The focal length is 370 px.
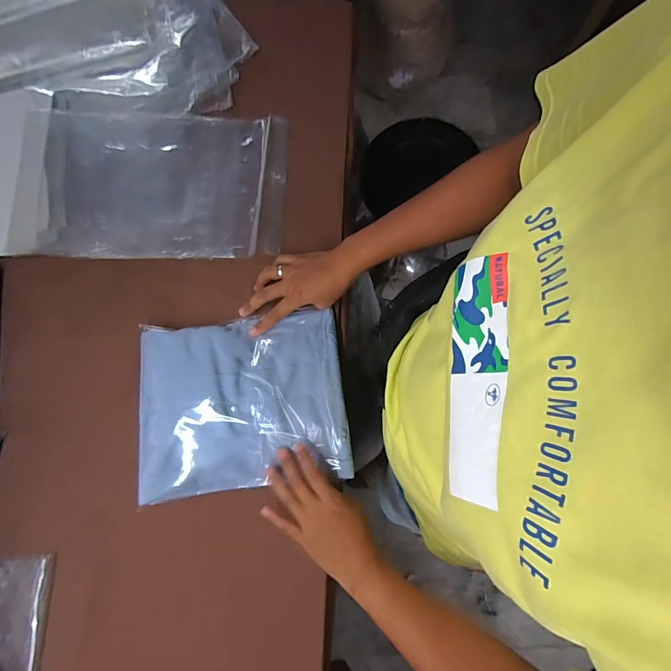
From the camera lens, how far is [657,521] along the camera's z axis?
0.436 feet

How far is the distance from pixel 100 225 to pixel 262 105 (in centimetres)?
30.7

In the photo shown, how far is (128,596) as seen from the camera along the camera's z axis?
0.448 metres

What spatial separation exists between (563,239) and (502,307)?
0.049 meters

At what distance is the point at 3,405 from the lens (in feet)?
1.609

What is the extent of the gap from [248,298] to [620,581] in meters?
0.464

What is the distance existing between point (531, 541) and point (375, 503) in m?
1.141

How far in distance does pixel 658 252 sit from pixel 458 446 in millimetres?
136

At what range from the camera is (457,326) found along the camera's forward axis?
0.253 m

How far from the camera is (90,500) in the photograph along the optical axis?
0.468m

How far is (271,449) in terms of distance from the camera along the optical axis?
1.490 ft

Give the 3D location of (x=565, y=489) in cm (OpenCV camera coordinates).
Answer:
(10.4, 7.0, 16.9)

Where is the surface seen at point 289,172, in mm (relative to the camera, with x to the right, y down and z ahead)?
(-70, -249, 568)

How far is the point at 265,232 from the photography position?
54.6cm

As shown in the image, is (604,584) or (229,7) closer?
(604,584)

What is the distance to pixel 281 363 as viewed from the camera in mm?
478

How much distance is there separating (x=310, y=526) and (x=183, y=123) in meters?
0.606

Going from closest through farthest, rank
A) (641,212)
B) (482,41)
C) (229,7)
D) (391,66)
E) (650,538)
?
(650,538) < (641,212) < (229,7) < (391,66) < (482,41)

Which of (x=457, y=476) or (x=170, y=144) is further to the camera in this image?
(x=170, y=144)

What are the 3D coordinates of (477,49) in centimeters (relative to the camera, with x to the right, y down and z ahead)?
(62.0, -124.9, 162.9)

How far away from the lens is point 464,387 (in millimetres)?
237

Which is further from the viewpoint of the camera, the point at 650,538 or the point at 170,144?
the point at 170,144

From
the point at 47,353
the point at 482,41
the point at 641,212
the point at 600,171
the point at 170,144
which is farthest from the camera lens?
the point at 482,41
